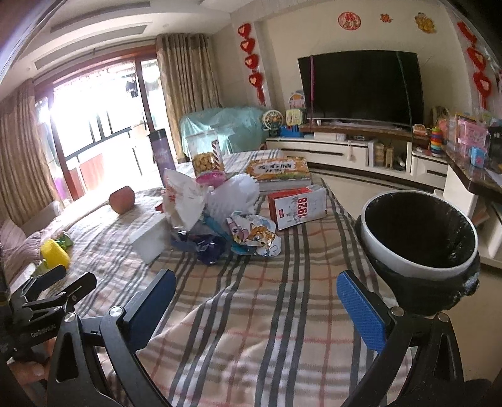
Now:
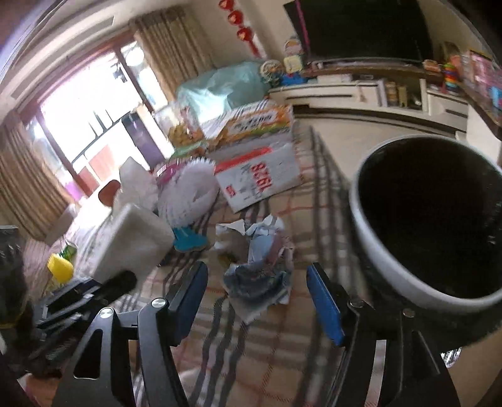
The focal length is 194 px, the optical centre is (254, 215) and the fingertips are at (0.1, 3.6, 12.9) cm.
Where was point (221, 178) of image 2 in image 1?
[277, 203]
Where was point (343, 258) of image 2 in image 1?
[366, 265]
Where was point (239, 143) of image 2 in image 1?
[270, 181]
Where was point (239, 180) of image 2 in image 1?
[288, 207]
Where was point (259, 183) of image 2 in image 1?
[299, 212]
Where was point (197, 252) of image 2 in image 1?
[247, 256]
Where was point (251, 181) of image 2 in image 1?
[295, 209]
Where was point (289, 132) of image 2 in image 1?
[310, 181]
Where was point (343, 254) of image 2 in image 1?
[364, 262]
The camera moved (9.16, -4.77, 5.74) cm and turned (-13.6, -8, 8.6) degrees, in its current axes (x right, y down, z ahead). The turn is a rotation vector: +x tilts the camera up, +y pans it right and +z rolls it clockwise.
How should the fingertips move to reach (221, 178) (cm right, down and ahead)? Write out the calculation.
In image 1: (277, 203)
Lens distortion: small
Without the rotation = (277, 203) rotated by (13.6, 8, -8.6) degrees = (301, 148)
Parallax in x = 301 - 221 = 80 px
Pixels from centre = 301 - 254 = 47 px
Depth = (focal length * move right - pixels from centre * move ahead) / parallax = (194 * 9.16 - 47 * 5.74) / 80 = (1777.04 - 269.78) / 80 = 1507.26 / 80 = 18.8 cm
Right of the camera = (x - centre x) * depth / focal length = (221 - 254) * 18.8 / 194 = -3.2 cm
Down from the camera = (y - centre y) * depth / focal length = (178 - 215) * 18.8 / 194 = -3.6 cm
Offset = (right, down, depth) - fingertips = (-3.2, -3.6, 18.8) - (0.1, 3.6, 12.9) = (-3.3, -7.2, 5.9) cm
Would closing now pinch that exact spot? no
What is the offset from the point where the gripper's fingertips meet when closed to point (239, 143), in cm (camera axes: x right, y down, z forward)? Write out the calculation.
In image 1: (270, 181)
Lens distortion: small
Without the rotation = (270, 181) rotated by (13.6, 8, -8.6) degrees = (291, 125)
Parallax in x = 291 - 239 = 52 px
Pixels from centre = 291 - 254 = 37 px
Depth = (focal length * move right - pixels from centre * move ahead) / parallax = (194 * 9.16 - 37 * 5.74) / 52 = (1777.04 - 212.38) / 52 = 1564.66 / 52 = 30.1 cm
Right of the camera: about -2.5 cm
Down from the camera: about -11.8 cm
Offset = (right, down, depth) - fingertips = (-2.5, -11.8, 30.1) - (0.1, 3.6, 12.9) = (-2.6, -15.4, 17.2) cm
Would closing now pinch that exact spot? no
